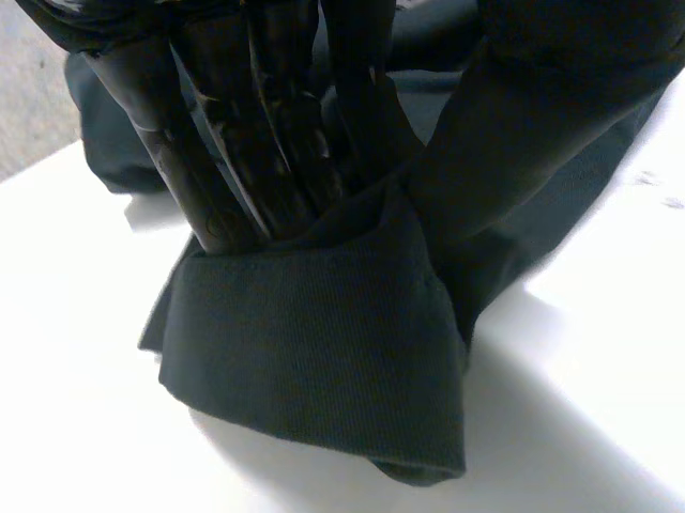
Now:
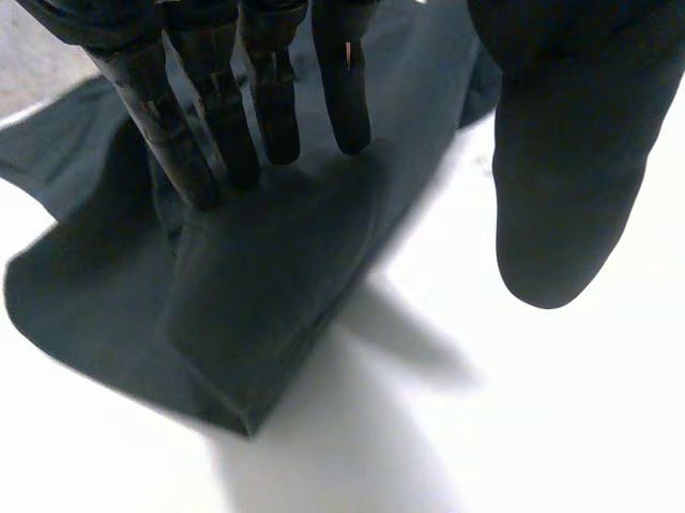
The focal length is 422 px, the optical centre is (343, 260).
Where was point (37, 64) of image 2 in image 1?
[66, 105]
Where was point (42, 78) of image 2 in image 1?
[71, 118]
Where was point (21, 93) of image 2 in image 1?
[52, 136]
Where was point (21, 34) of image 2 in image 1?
[49, 76]
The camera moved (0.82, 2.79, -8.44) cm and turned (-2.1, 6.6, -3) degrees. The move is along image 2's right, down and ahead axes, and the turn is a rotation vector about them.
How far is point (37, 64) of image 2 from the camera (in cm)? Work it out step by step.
Match in image 1: (66, 105)
Lens distortion: small
Without the rotation = (66, 105) rotated by (2.1, -6.6, 3) degrees = (-5, 55)
Shift in x = -5 − 37 = -42 px
Pixels from centre = -5 − 343 = -348 px
Depth = (focal length × move right − pixels from centre × move ahead) ÷ shift = (422 × 0.82 − (-348) × (-8.44)) ÷ (-42) = (346.04 − 2937.12) ÷ (-42) = -2591.08 ÷ (-42) = 61.7 cm
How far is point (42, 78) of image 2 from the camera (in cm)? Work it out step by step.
Match in image 1: (71, 118)
Lens distortion: small
Without the rotation = (71, 118) rotated by (2.1, -6.6, 3) degrees = (1, 70)
Shift in x = 1 − 42 = -41 px
Pixels from centre = 1 − 343 = -342 px
Depth = (focal length × move right − pixels from centre × move ahead) ÷ shift = (422 × 0.82 − (-342) × (-8.44)) ÷ (-41) = (346.04 − 2886.48) ÷ (-41) = -2540.44 ÷ (-41) = 62.0 cm
